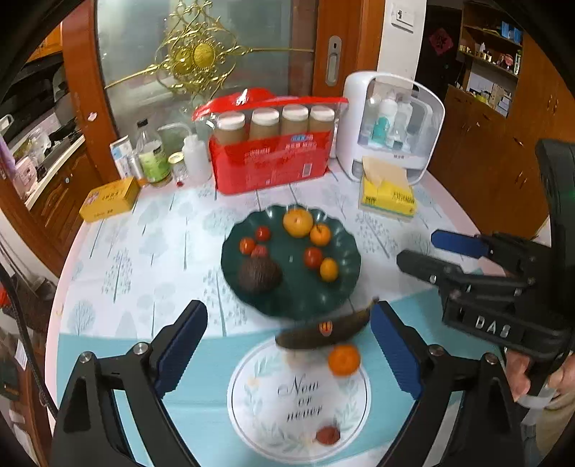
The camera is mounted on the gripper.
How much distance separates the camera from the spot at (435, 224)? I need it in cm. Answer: 47cm.
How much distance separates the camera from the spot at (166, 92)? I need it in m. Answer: 0.44m.
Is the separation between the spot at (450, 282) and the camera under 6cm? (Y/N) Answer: N.
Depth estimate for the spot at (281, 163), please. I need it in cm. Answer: 47cm.
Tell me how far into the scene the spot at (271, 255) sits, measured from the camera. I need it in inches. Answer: 15in.
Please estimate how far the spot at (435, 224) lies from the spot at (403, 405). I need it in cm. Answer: 43cm.
